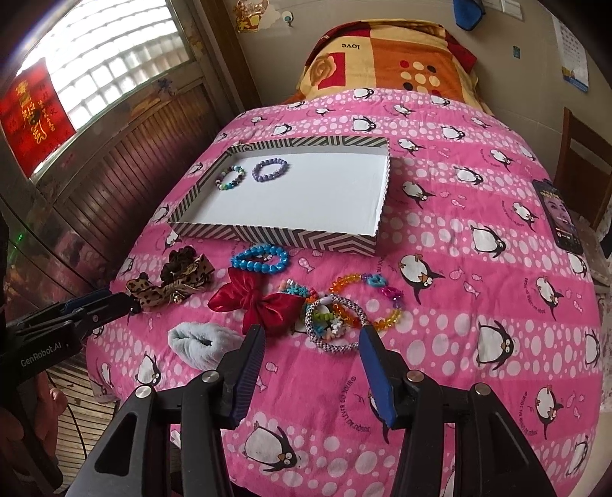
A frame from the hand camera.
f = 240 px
### Looking at this photo, what's the depth of the point at (387, 294)?
Around 226 millimeters.

### how far away is the point at (334, 233) from the camera in this shot
Roughly 239 millimeters from the viewpoint.

### Estimate the distance that separates the point at (256, 143) and the point at (465, 162).
Around 399 millimeters.

